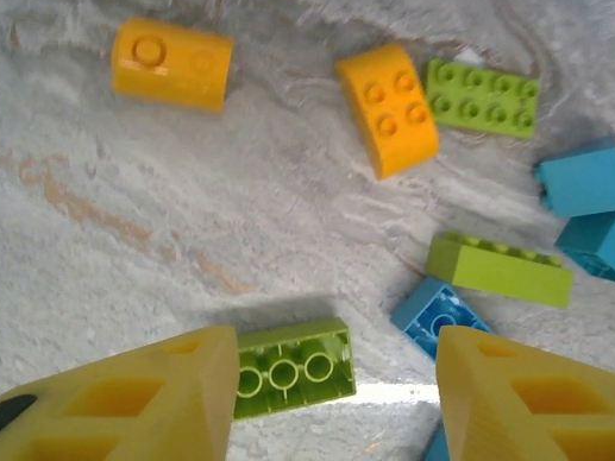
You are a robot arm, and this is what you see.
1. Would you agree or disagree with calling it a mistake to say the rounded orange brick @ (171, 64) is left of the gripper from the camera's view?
Disagree.
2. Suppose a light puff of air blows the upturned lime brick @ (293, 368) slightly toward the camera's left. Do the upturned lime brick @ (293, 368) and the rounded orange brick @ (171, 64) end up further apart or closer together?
Closer together.
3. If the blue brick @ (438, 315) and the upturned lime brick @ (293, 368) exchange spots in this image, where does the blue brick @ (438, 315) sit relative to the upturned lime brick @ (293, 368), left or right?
Left.
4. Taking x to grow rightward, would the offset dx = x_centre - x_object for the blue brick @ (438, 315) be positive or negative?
Negative.
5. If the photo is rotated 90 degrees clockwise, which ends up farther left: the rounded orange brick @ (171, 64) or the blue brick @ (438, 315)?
The blue brick.
